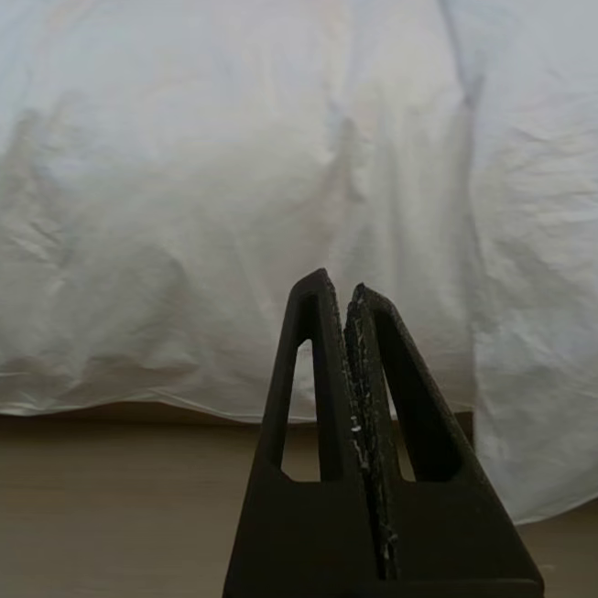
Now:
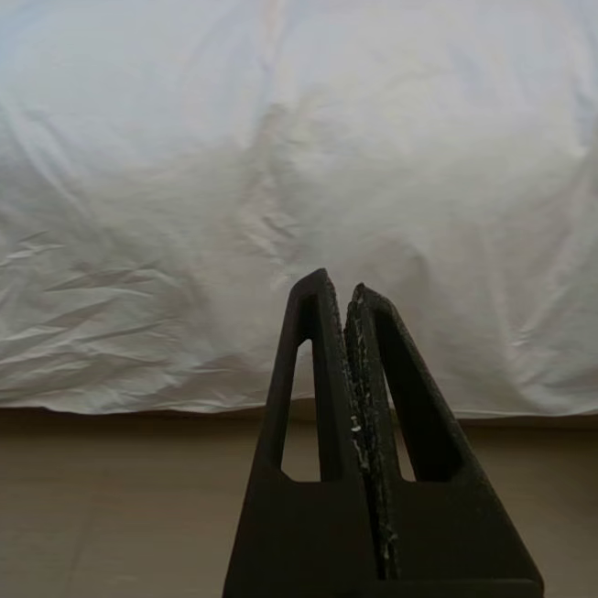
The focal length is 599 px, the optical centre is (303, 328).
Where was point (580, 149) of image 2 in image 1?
[327, 155]
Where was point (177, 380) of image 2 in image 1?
out of view
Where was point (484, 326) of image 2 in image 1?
[256, 331]
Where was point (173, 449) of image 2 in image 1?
[28, 450]
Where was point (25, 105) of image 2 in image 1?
out of view
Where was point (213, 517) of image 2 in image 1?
[54, 519]
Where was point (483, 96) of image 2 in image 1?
[237, 101]
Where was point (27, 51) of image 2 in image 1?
out of view
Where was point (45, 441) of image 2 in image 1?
out of view
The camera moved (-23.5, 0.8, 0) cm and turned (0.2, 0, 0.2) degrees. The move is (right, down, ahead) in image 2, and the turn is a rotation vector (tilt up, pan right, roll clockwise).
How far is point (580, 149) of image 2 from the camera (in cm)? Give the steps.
Same point in image 1: (327, 155)
Lens distortion: small
Corrected for the turn = (327, 155) rotated by (-0.2, 0, -0.2) degrees = (326, 157)
Shift in x = 326 - 580 = -254 px
Pixels from centre = 326 - 303 = 23 px
Depth = (focal length · move right - pixels from centre · move ahead) / shift = (599 · (-23.5) - 23 · 0) / (-254) = (-14076.5 - 0) / (-254) = -14076.5 / (-254) = 55.4 cm
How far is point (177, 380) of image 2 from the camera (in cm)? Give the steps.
Same point in image 1: out of view, so can't triangulate
Depth by eye ≈ 71.1 cm
